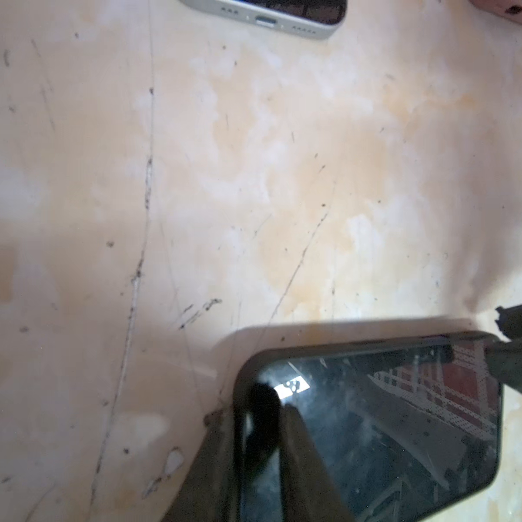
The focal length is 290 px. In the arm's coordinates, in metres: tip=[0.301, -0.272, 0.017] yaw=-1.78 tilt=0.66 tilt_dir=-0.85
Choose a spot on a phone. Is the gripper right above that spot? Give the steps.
Phone: at (312, 18)
Going straight down, the gripper lands at: (253, 428)
Error right in the picture ≈ 0.024 m
Error up in the picture ≈ 0.133 m
Picture right, in the arm's axes = (cos(yaw), sin(yaw)) = (cos(-1.78), sin(-1.78)) = (-0.208, -0.978)
Picture up, in the arm's axes = (-sin(yaw), cos(yaw)) = (0.978, -0.208)
Move = error right × picture right + error up × picture up = 0.024 × (-0.208, -0.978) + 0.133 × (0.978, -0.208) = (0.125, -0.051) m
Goal = tip + move = (0.301, -0.272) + (0.125, -0.051) = (0.426, -0.323) m
Distance to move = √(0.125² + (-0.051)²) = 0.135 m
Lined up (within 0.02 m)? 0.135 ≥ 0.02, so no
